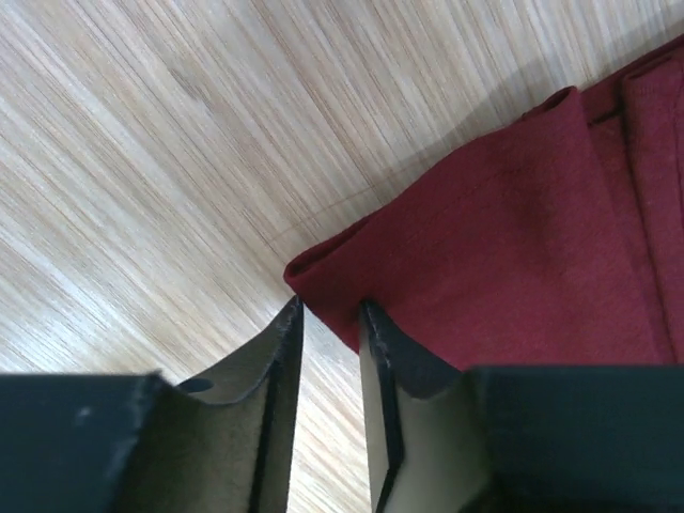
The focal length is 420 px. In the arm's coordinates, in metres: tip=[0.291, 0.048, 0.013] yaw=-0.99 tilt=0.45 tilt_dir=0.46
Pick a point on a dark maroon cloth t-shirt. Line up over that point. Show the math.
Dark maroon cloth t-shirt: pixel (513, 213)
Spot straight below the gripper: (333, 310)
Gap right in the picture ≈ 0.059 m
Gap up in the picture ≈ 0.035 m
Picture right, in the arm's axes = (cos(yaw), sin(yaw)) = (cos(-0.99), sin(-0.99)) = (0.549, -0.836)
Picture up, in the arm's axes = (-sin(yaw), cos(yaw)) = (0.836, 0.549)
Move = gap right × picture right + gap up × picture up = 0.059 × (0.549, -0.836) + 0.035 × (0.836, 0.549) = (0.062, -0.030) m
Target = tip + move = (0.291, 0.048) + (0.062, -0.030) = (0.353, 0.018) m
Distance to move = √(0.062² + (-0.030)²) = 0.069 m
Already lined up (within 0.02 m)? 0.069 ≥ 0.02, so no
